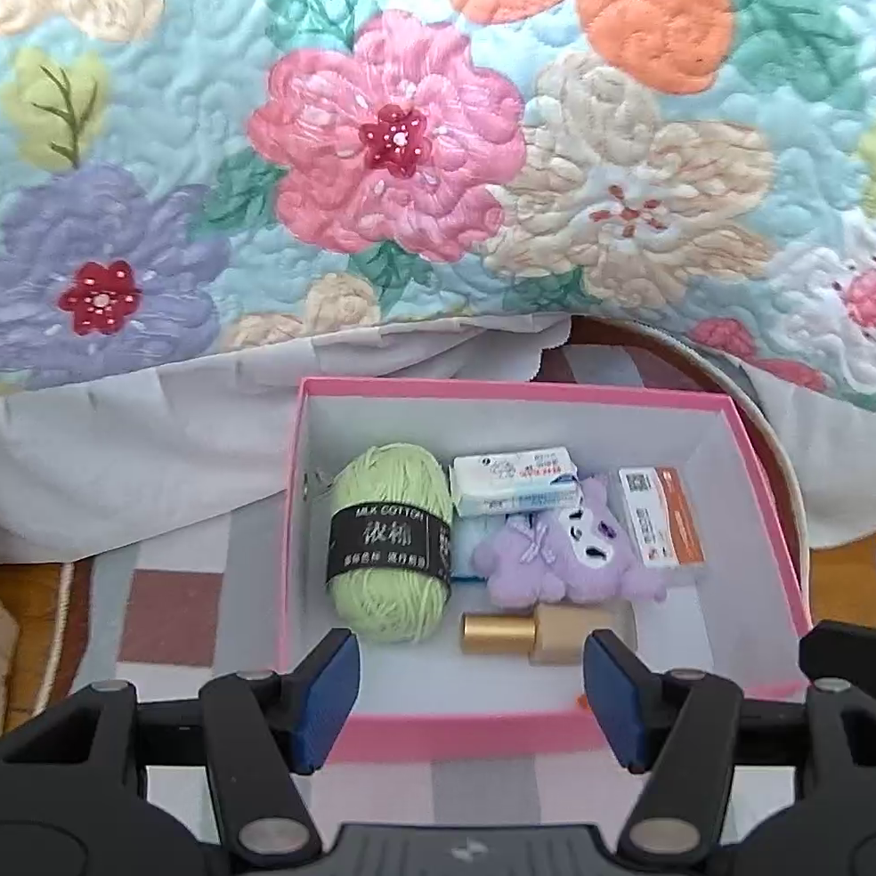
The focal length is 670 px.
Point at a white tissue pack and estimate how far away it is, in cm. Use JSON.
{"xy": [515, 482], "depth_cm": 37.8}
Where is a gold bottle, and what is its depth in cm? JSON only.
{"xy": [542, 635], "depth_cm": 35.4}
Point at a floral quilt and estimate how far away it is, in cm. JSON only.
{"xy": [458, 162], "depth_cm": 27.1}
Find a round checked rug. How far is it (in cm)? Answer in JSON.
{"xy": [164, 598], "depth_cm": 36.8}
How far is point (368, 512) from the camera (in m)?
0.339
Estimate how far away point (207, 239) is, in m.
0.276
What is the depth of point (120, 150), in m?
0.220
